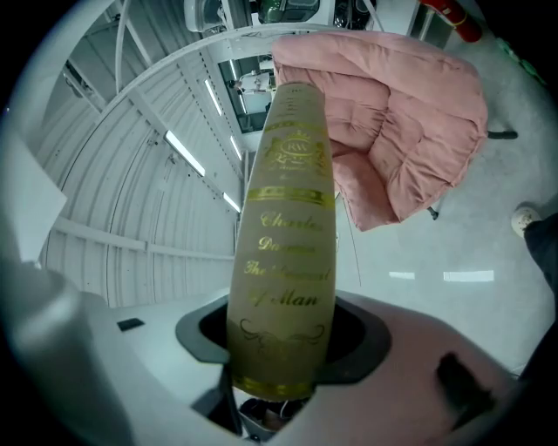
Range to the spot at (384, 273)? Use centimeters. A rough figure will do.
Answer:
106 cm
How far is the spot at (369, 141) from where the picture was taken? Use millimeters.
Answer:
512 mm
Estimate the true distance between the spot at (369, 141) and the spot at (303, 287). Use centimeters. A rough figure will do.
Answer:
75 cm
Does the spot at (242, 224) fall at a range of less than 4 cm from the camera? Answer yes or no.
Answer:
no
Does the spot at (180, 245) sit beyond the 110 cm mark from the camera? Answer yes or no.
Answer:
yes
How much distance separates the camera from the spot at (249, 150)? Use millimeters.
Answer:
5570 mm
